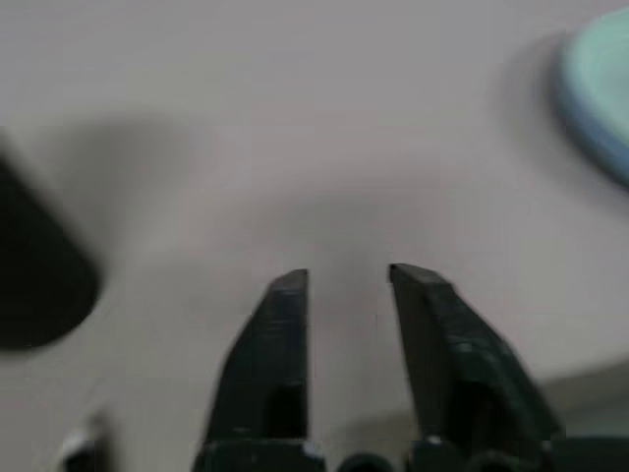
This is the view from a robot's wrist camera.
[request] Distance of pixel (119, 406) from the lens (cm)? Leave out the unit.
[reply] 16.1
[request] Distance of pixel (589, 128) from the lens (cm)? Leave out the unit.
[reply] 23.2
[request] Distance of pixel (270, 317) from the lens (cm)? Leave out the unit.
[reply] 7.4
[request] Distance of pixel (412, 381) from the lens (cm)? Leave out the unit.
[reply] 8.4
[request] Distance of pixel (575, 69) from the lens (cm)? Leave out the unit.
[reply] 25.3
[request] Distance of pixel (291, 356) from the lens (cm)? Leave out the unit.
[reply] 6.6
